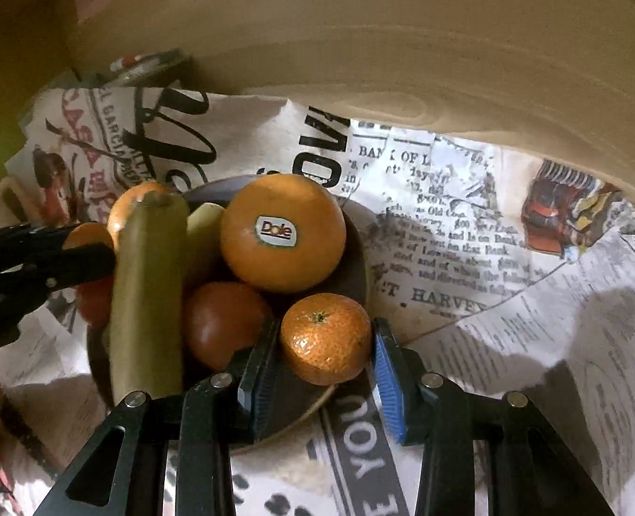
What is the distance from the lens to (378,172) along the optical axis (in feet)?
0.772

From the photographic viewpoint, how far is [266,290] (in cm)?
13.8

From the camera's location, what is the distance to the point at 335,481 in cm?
10.5

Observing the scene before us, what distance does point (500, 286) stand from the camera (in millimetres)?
159

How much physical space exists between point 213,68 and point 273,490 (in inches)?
13.41

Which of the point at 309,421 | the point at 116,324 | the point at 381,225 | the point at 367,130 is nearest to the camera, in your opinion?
the point at 116,324

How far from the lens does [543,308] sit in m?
0.141

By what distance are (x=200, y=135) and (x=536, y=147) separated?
11.11 inches

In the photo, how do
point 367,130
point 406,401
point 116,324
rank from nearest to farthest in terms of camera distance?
1. point 406,401
2. point 116,324
3. point 367,130

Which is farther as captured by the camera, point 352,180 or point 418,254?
point 352,180

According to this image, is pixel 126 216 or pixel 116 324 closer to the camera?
pixel 116 324

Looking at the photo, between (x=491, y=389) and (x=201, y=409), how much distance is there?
0.133m

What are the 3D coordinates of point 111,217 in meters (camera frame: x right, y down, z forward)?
(-0.146, -0.028, 0.165)

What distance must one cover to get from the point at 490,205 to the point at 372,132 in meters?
0.117

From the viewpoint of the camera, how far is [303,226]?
0.423 feet

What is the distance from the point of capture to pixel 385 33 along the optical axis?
16.2 centimetres

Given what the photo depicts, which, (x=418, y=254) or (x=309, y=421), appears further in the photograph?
(x=418, y=254)

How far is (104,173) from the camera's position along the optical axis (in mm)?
216

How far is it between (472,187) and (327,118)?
5.30 inches

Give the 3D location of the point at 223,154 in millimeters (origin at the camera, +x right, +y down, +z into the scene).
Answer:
(-83, -91, 234)

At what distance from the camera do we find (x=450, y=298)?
15.6cm

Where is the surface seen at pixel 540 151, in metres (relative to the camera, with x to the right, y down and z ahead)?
(0.184, -0.088, 0.175)

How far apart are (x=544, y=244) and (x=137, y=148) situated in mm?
338
